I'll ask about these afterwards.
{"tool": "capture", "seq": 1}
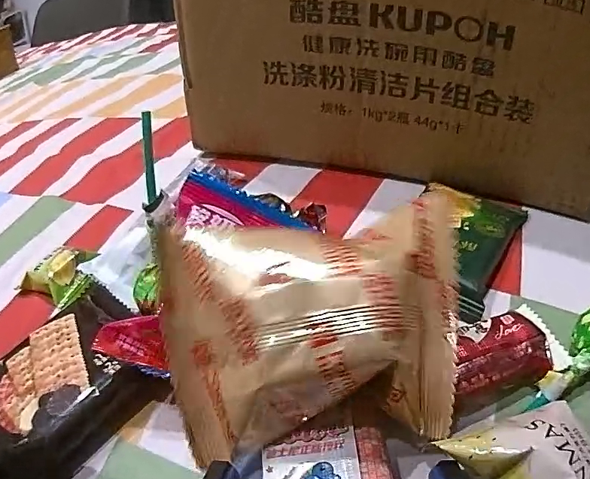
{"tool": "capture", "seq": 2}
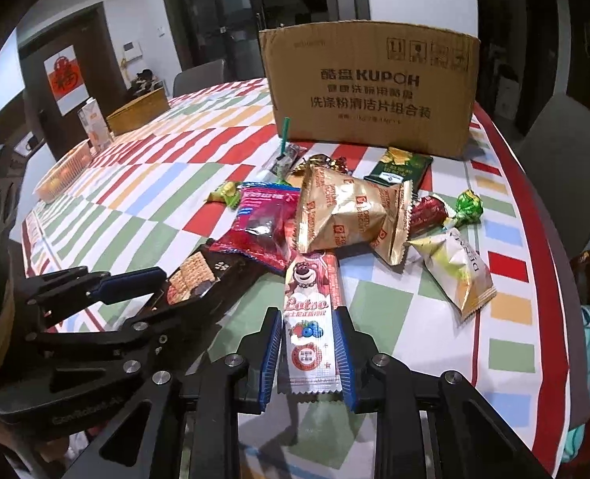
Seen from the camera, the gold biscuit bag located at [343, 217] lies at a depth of 14.3 centimeters.
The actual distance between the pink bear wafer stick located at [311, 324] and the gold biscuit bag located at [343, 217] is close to 6.4 centimeters.
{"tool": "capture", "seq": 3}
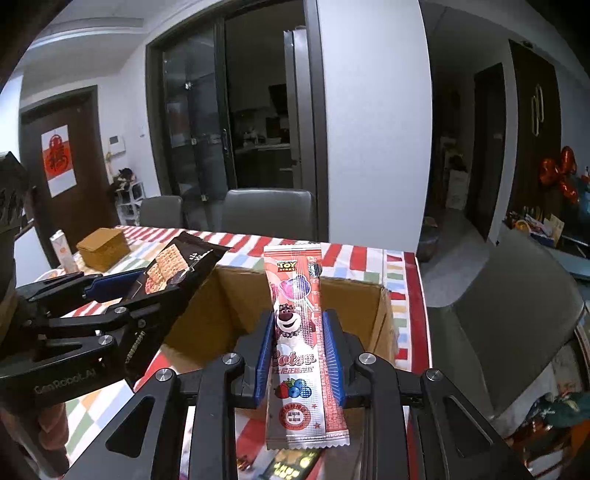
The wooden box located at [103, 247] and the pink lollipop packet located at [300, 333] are 81.0 centimeters apart.
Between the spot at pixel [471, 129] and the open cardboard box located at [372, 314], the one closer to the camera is the open cardboard box located at [372, 314].
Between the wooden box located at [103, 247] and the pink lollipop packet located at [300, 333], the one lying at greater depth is the wooden box.
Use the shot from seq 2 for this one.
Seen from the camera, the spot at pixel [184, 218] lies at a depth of 23.0 centimeters.
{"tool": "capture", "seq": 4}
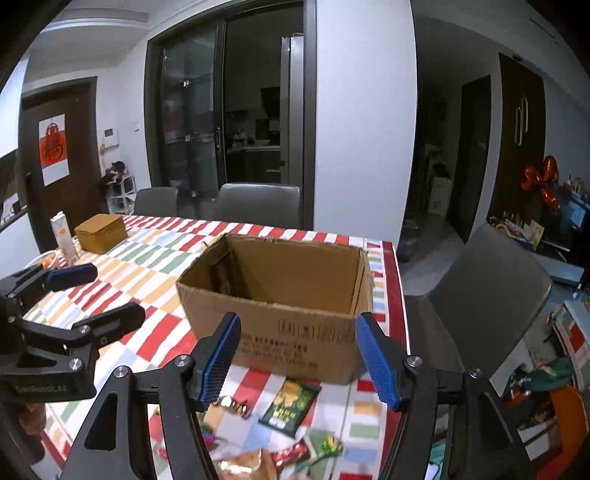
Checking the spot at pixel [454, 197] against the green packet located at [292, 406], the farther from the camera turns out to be the spot at pixel [454, 197].
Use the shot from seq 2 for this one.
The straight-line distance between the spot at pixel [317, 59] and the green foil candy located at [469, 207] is 20.5 centimeters.
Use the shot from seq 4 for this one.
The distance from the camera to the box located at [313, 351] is 24.5 centimeters.
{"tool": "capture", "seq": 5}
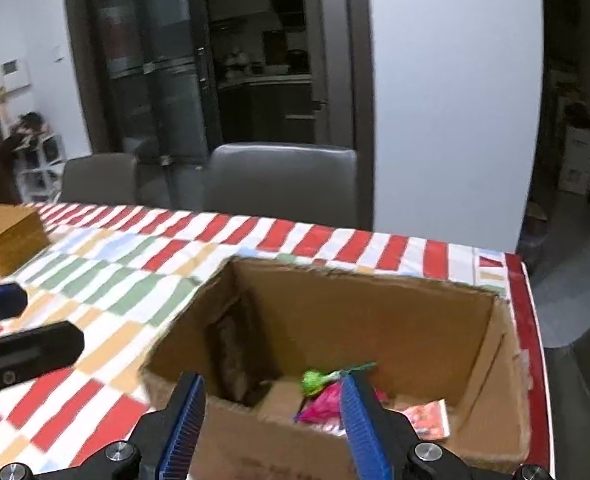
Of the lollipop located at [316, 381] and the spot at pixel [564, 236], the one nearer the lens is the lollipop located at [316, 381].
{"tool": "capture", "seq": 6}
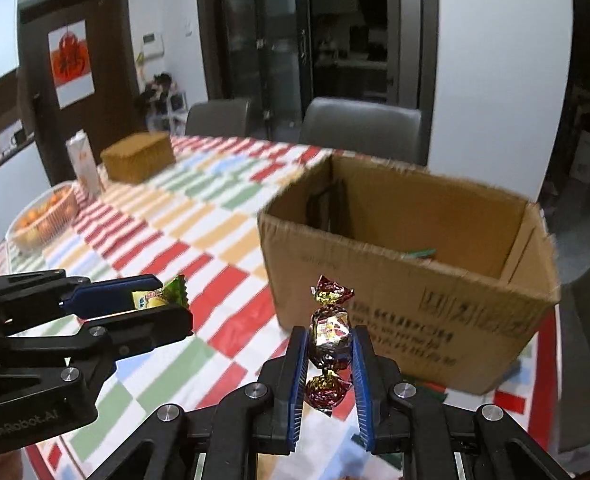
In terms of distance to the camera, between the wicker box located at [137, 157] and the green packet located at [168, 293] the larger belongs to the wicker box.
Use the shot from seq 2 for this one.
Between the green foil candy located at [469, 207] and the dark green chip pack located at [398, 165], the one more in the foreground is the green foil candy.
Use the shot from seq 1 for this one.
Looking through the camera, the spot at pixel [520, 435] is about 9.5 centimeters away.
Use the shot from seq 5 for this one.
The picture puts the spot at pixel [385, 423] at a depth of 8.7 centimeters.
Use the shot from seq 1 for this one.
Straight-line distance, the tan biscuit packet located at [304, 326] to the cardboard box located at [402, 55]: 15.1 centimeters.
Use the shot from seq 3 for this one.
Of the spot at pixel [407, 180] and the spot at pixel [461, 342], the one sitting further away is the spot at pixel [407, 180].
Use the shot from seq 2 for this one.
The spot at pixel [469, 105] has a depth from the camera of 17.2 centimeters.
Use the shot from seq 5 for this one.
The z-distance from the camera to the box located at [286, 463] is 19.3 centimeters.
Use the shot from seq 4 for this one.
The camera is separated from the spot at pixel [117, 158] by 166.4 centimeters.
